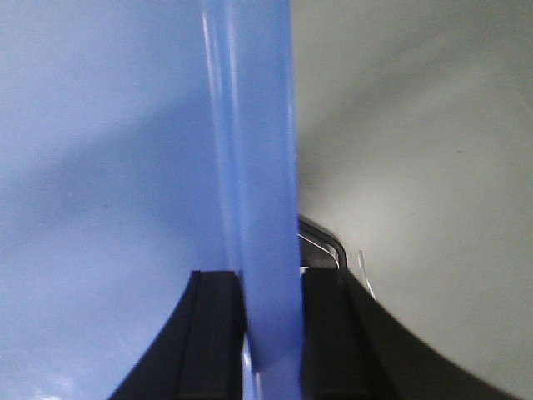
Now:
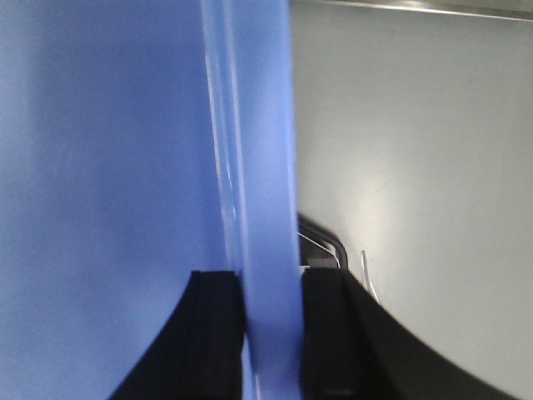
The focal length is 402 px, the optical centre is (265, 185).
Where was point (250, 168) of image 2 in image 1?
[251, 168]
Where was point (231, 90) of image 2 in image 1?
[233, 92]
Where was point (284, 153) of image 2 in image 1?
[285, 154]
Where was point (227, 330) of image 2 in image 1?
on the gripper
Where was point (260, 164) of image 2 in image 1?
[261, 164]
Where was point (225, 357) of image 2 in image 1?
on the gripper
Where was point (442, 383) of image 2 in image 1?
on the gripper
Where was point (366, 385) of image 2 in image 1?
on the gripper
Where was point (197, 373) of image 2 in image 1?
on the gripper
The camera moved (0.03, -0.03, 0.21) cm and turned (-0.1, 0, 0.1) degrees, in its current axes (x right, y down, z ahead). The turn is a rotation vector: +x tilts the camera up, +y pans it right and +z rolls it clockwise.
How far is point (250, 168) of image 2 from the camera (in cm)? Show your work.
Same point in image 1: (251, 168)
Lens distortion: small
Without the rotation = (251, 168) rotated by (0.1, 0, -0.1) degrees = (251, 167)
Shift in x = 251 − 250 = 1 px, too small to triangulate
Estimated depth ≈ 10.0 cm
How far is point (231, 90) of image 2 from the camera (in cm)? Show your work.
Same point in image 1: (233, 92)
Lens distortion: small
Without the rotation = (233, 92) rotated by (0.1, 0, -0.1) degrees = (233, 91)
Shift in x = 233 − 231 = 2 px, too small to triangulate
Estimated depth ≈ 9.9 cm
